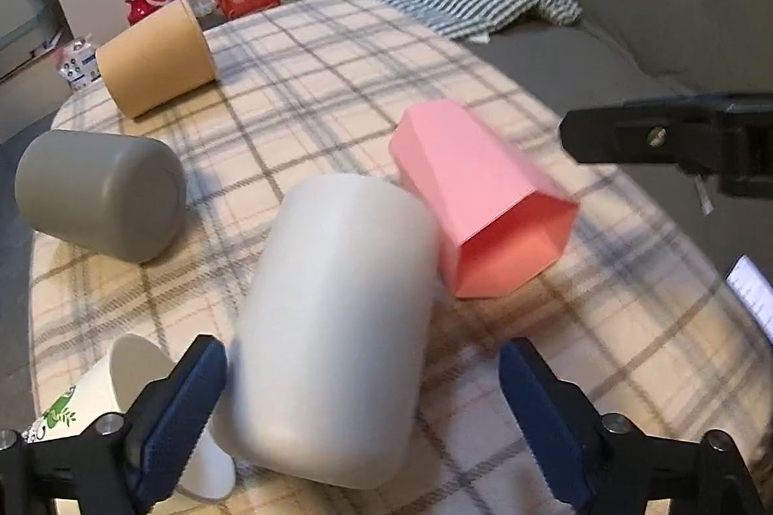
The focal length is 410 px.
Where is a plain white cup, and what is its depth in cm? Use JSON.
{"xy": [327, 351], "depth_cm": 11.1}
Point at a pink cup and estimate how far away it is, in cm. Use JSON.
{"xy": [492, 200], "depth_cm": 15.0}
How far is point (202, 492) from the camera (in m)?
0.120
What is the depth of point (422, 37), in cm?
35.6
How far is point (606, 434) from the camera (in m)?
0.065
